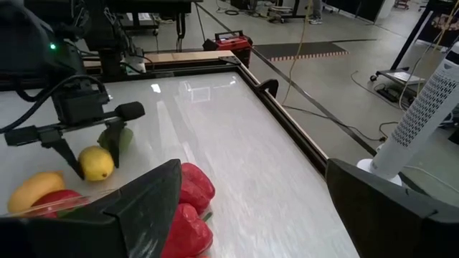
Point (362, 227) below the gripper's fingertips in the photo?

Yes.

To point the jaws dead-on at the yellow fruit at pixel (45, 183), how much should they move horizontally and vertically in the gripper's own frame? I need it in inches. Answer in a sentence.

Getting the TCP in line with the yellow fruit at pixel (45, 183) takes 10.8 inches left and 5.1 inches down.

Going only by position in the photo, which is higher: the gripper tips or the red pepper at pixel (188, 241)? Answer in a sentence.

The gripper tips are higher in the photo.

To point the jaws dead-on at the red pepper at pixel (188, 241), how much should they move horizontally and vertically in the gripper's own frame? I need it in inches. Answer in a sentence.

Getting the TCP in line with the red pepper at pixel (188, 241) takes 2.4 inches left and 6.5 inches down.

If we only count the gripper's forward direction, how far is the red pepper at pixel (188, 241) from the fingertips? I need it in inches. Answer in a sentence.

Along the tool axis, the red pepper at pixel (188, 241) sits beyond the tool tip by 4.7 inches.

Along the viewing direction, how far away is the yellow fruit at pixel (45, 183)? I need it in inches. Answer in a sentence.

Seen from the camera, the yellow fruit at pixel (45, 183) lies at a depth of 13.0 inches.

